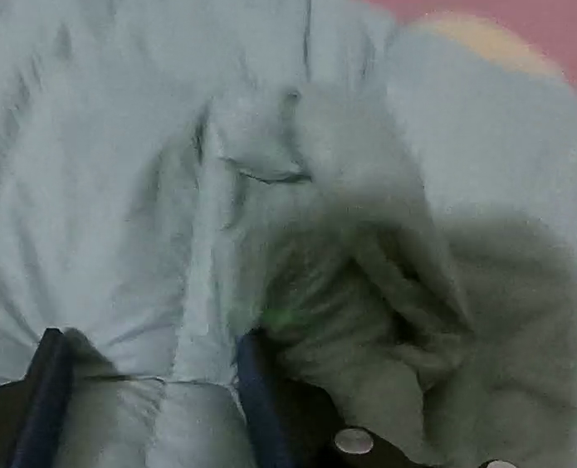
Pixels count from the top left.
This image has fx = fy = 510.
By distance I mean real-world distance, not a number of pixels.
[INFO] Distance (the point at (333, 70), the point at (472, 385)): 11 cm
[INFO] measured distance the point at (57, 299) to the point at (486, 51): 21 cm
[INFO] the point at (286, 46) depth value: 17 cm
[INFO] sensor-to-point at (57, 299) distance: 11 cm
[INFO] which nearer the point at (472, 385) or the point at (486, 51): the point at (472, 385)
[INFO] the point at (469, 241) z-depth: 14 cm
